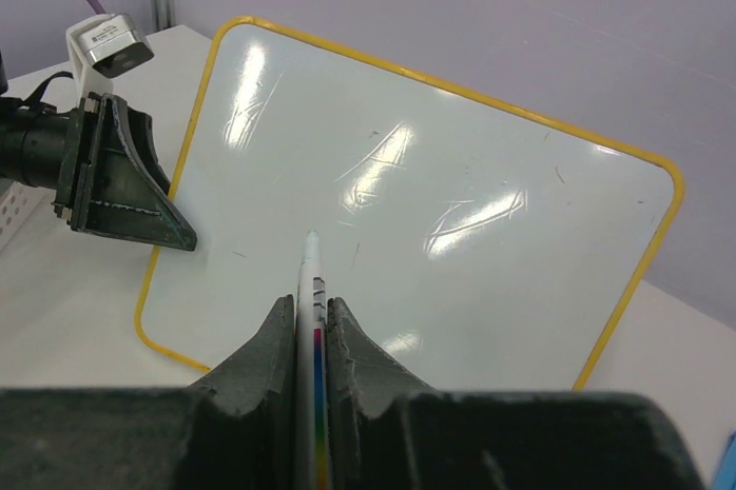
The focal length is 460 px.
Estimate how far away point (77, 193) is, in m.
0.317
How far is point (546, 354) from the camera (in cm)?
31.4
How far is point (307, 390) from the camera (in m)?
0.110
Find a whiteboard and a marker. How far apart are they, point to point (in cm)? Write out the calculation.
Whiteboard: pixel (491, 215), depth ≈ 31.3 cm
Marker: pixel (311, 334), depth ≈ 12.6 cm
Difference across the image ≈ 13.1 cm
Depth difference = 31.3 − 12.6 = 18.7 cm
Total distance = √(difference across the image² + depth difference²) = √(13.1² + 18.7²) = 22.8 cm
